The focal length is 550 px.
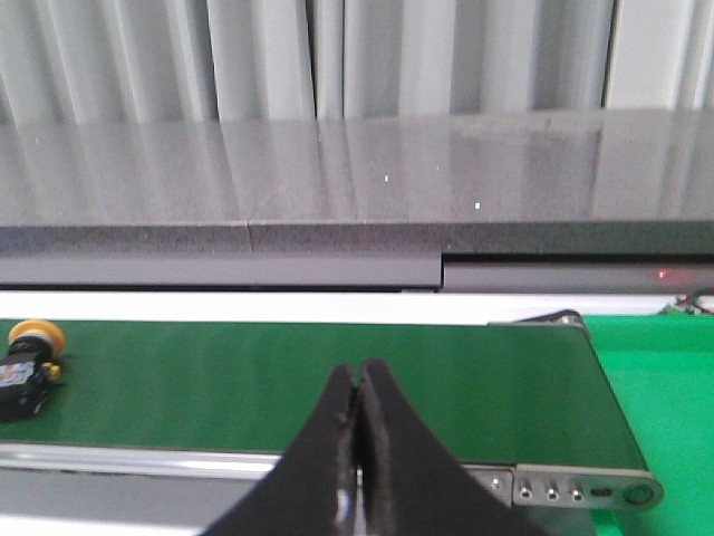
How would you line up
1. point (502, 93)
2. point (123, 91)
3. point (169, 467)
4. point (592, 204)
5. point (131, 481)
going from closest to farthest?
point (169, 467) < point (131, 481) < point (592, 204) < point (502, 93) < point (123, 91)

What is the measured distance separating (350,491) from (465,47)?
3.930 feet

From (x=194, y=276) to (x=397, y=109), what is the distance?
71.9 centimetres

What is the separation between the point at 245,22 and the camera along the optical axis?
118.2 cm

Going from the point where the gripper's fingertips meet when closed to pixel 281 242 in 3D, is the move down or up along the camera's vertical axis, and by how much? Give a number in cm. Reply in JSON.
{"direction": "up", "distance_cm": 4.6}

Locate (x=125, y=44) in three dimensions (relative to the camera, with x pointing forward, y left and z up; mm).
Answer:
(1191, 490, 453)

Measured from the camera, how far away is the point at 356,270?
650 mm

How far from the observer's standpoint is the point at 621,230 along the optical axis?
1.889 ft

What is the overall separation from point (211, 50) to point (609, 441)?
1.14 metres

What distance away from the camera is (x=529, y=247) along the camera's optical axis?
0.60 metres

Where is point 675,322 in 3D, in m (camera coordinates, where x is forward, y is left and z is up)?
(0.510, -0.296, -0.062)

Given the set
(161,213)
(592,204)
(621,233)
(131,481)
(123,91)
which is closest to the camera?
(131,481)

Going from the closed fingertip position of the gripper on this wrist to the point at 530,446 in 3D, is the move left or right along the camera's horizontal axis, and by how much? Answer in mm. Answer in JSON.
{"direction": "right", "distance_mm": 103}

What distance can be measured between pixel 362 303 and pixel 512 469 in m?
0.34

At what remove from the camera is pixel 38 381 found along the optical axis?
1.289ft

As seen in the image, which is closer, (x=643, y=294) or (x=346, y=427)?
(x=346, y=427)

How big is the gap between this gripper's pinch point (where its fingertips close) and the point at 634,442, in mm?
281

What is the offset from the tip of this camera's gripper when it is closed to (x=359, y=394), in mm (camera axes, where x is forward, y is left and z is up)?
(-19, 2, 7)

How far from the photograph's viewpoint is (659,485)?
30.6 centimetres

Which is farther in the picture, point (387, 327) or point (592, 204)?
point (592, 204)

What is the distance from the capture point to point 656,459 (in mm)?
401

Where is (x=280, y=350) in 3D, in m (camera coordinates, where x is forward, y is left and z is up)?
(0.435, 0.058, -0.075)

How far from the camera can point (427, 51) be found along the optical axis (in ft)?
3.79

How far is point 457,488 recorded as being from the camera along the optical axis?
0.07 m

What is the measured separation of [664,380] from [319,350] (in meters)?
0.30

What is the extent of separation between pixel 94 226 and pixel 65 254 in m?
0.06
